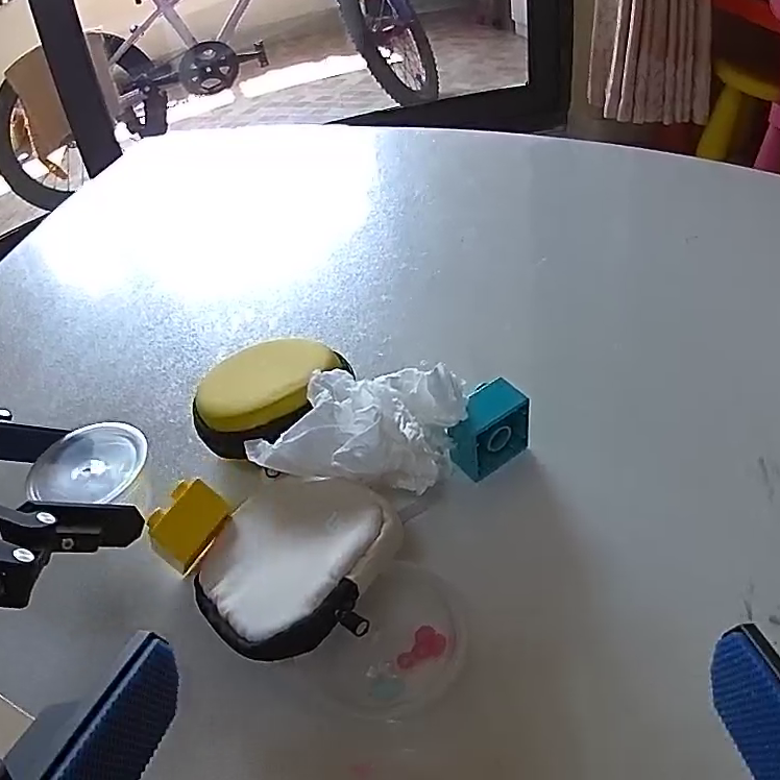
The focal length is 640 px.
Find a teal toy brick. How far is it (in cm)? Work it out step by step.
Pixel: (490, 437)
Edge pixels: (455, 464), (524, 395)
Apparent size = sqrt((524 - 455)^2 + (464 - 395)^2) = 98 px
Physical size ≈ 4.2 cm
Distance from the camera = focal length * physical size / apparent size = 640 * 4.2 / 98 = 27.4 cm
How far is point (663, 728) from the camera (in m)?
0.206
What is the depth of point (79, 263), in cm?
45.2
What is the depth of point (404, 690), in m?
0.225
